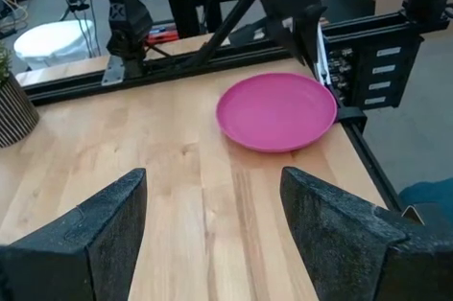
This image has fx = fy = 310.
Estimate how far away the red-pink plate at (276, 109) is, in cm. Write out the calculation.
Physical size ≈ 20.0 cm
Edges: (216, 112), (336, 112)
Size in pixels = 336 - 216 = 120 px
Depth = focal length × physical size / size in pixels = 310 × 20.0 / 120 = 51.7 cm
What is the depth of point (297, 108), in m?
0.551
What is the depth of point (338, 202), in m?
0.076
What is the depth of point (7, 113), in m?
0.621
